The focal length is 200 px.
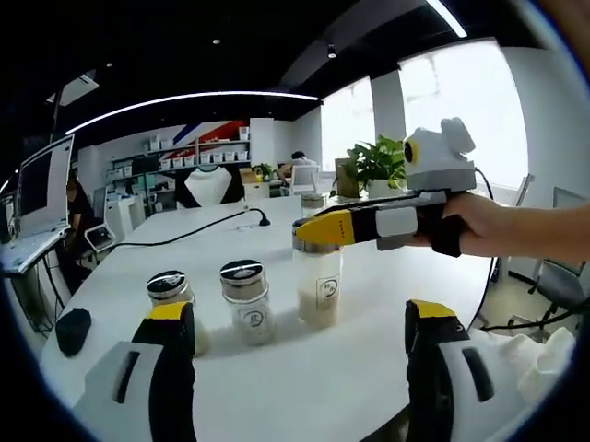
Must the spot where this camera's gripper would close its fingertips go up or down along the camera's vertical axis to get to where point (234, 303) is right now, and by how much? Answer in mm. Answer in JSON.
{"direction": "down", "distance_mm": 27}

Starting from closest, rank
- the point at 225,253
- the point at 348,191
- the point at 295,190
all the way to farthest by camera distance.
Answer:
the point at 225,253 → the point at 348,191 → the point at 295,190

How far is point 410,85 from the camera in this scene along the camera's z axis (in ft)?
6.306

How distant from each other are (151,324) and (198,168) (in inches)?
50.42

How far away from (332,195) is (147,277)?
0.887 meters

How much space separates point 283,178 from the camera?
9.668 feet

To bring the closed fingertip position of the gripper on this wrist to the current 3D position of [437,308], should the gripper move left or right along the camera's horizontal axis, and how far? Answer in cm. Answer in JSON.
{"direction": "right", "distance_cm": 7.8}

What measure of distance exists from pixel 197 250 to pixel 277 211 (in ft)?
1.495

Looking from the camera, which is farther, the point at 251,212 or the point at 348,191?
the point at 348,191

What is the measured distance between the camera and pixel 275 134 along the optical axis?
502.1 cm

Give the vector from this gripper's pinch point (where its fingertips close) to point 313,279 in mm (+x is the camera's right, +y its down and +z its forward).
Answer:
(15, 9, 61)

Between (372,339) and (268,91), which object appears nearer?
(372,339)

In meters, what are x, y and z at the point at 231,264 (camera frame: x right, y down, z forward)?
(-0.069, 0.045, 0.179)

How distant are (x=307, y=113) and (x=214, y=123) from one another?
2.510 metres

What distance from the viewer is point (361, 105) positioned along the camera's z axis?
288.3 cm

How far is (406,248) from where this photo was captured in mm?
405

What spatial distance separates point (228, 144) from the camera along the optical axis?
4507mm

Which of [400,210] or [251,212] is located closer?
[400,210]

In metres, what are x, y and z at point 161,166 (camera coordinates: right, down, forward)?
(-3.599, -1.361, 3.918)

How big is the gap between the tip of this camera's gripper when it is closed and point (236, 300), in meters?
0.069

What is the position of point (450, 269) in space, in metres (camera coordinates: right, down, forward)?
(0.289, 0.098, 0.284)

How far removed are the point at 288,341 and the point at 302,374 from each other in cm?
4.8

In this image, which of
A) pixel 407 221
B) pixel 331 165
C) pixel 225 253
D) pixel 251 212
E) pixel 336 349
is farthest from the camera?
pixel 331 165

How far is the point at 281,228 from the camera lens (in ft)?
1.936

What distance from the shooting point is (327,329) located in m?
0.197

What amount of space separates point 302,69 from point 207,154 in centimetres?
310.2

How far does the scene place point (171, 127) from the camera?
3913mm
